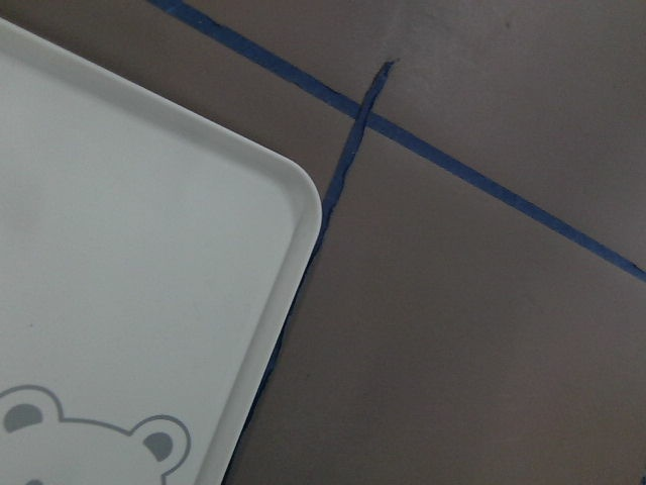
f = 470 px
foreground pick, the spot at pixel (576, 124) vs the spot at pixel (114, 138): spot at pixel (114, 138)
depth margin the spot at pixel (630, 160) over the spot at pixel (4, 279) (meters): 0.174
the spot at pixel (15, 179) vs the spot at pixel (634, 71) nearer camera: spot at pixel (15, 179)
the spot at pixel (424, 94) z distance from camera (meters): 0.312
straight-line distance the spot at pixel (4, 279) to the spot at pixel (114, 138) (meters): 0.086
real distance the spot at pixel (630, 160) to the spot at pixel (15, 179) (meters): 0.446
